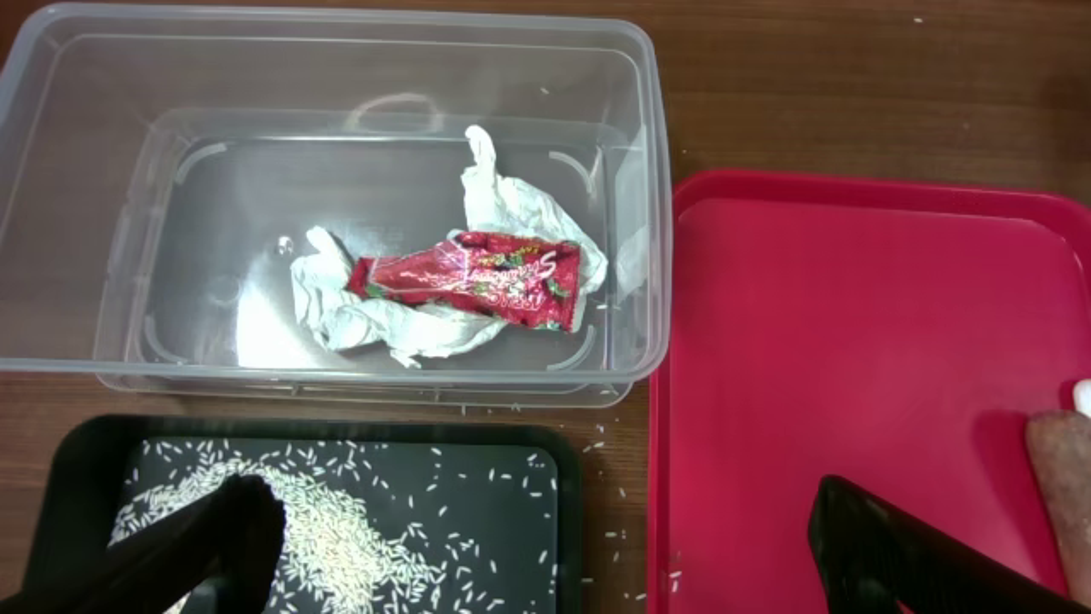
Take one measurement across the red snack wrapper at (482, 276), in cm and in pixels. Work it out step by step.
Actual size ≈ 13.8 cm
Endpoints: (358, 261), (576, 288)
Apparent size = √((576 − 358)² + (288 − 261)²) = 220 px
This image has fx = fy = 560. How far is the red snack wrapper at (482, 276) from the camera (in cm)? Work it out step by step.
Depth = focal length × actual size / apparent size = 560 × 13.8 / 220 = 35.1 cm
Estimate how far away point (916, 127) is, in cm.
38.6
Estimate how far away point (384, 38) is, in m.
0.294
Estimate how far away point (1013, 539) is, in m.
0.314
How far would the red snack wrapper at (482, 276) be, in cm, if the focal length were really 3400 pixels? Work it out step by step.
Depth = focal length × actual size / apparent size = 3400 × 13.8 / 220 = 213.3 cm
